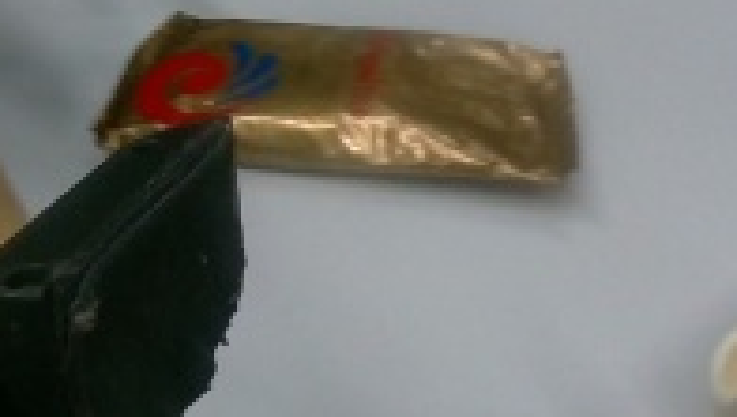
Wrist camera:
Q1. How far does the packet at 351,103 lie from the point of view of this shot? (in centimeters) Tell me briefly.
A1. In this image, the depth of the packet at 351,103 is roughly 34.3 centimetres.

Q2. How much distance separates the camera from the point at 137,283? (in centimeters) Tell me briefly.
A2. Along the camera's viewing axis, the point at 137,283 is 7.5 centimetres out.

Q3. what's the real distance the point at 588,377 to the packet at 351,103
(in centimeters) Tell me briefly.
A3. The packet at 351,103 lies at a distance from the point at 588,377 of about 14.6 centimetres.

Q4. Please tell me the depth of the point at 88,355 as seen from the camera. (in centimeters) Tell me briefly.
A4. The distance between the lens and the point at 88,355 is 6.9 centimetres.

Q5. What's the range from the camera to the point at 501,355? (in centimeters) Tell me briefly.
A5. In camera coordinates, the point at 501,355 has a depth of 28.3 centimetres.

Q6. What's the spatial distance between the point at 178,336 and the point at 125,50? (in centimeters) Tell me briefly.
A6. Going straight from the point at 178,336 to the point at 125,50 covers 35.9 centimetres.

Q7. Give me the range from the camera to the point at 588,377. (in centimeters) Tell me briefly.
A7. The point at 588,377 sits 27.6 centimetres from the camera.

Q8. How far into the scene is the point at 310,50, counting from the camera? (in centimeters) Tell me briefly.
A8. The point at 310,50 is at a depth of 36.8 centimetres.

